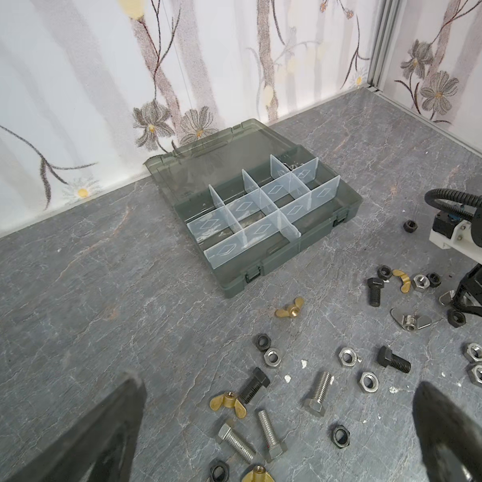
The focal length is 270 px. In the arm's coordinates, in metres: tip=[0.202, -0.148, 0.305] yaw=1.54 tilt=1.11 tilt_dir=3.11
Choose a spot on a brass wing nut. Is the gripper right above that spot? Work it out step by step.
Brass wing nut: at (227, 400)
Where the gripper would land: (275, 437)
Offset right in the image ≈ -0.063 m
Offset up in the image ≈ 0.037 m
Image right, in the arm's axes = (cos(yaw), sin(yaw)) = (cos(1.54), sin(1.54)) = (0.031, 1.000)
Image up, in the arm's axes = (-sin(yaw), cos(yaw)) = (-1.000, 0.031)
Move = offset right * image right + offset up * image up = -0.063 * (0.031, 1.000) + 0.037 * (-1.000, 0.031) = (-0.039, -0.062) m
New position = tip + move = (0.202, -0.148) + (-0.039, -0.062) = (0.163, -0.210) m
Distance to move = sqrt((-0.039)^2 + (-0.062)^2) = 0.073 m
Lined up (within 0.02 m)? 0.073 >= 0.02, so no
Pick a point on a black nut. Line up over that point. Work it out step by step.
Black nut: at (262, 340)
Where the gripper would land: (275, 437)
Offset right in the image ≈ -0.020 m
Offset up in the image ≈ 0.112 m
Image right, in the arm's axes = (cos(yaw), sin(yaw)) = (cos(1.54), sin(1.54)) = (0.031, 1.000)
Image up, in the arm's axes = (-sin(yaw), cos(yaw)) = (-1.000, 0.031)
Move = offset right * image right + offset up * image up = -0.020 * (0.031, 1.000) + 0.112 * (-1.000, 0.031) = (-0.113, -0.017) m
New position = tip + move = (0.202, -0.148) + (-0.113, -0.017) = (0.089, -0.165) m
Distance to move = sqrt((-0.113)^2 + (-0.017)^2) = 0.114 m
Lined up before the move (within 0.02 m)? 0.114 >= 0.02, so no
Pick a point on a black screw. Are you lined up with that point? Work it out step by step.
Black screw: at (387, 360)
Where the gripper would land: (275, 437)
Offset right in the image ≈ 0.153 m
Offset up in the image ≈ 0.080 m
Image right, in the arm's axes = (cos(yaw), sin(yaw)) = (cos(1.54), sin(1.54)) = (0.031, 1.000)
Image up, in the arm's axes = (-sin(yaw), cos(yaw)) = (-1.000, 0.031)
Move = offset right * image right + offset up * image up = 0.153 * (0.031, 1.000) + 0.080 * (-1.000, 0.031) = (-0.075, 0.155) m
New position = tip + move = (0.202, -0.148) + (-0.075, 0.155) = (0.127, 0.007) m
Distance to move = sqrt((-0.075)^2 + 0.155^2) = 0.172 m
Lined up (within 0.02 m)? 0.172 >= 0.02, so no
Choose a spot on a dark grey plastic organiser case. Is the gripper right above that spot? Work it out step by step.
Dark grey plastic organiser case: at (256, 198)
Where the gripper would land: (275, 437)
Offset right in the image ≈ -0.035 m
Offset up in the image ≈ 0.348 m
Image right, in the arm's axes = (cos(yaw), sin(yaw)) = (cos(1.54), sin(1.54)) = (0.031, 1.000)
Image up, in the arm's axes = (-sin(yaw), cos(yaw)) = (-1.000, 0.031)
Move = offset right * image right + offset up * image up = -0.035 * (0.031, 1.000) + 0.348 * (-1.000, 0.031) = (-0.349, -0.024) m
New position = tip + move = (0.202, -0.148) + (-0.349, -0.024) = (-0.147, -0.172) m
Distance to move = sqrt((-0.349)^2 + (-0.024)^2) = 0.350 m
Lined up (within 0.02 m)? 0.350 >= 0.02, so no
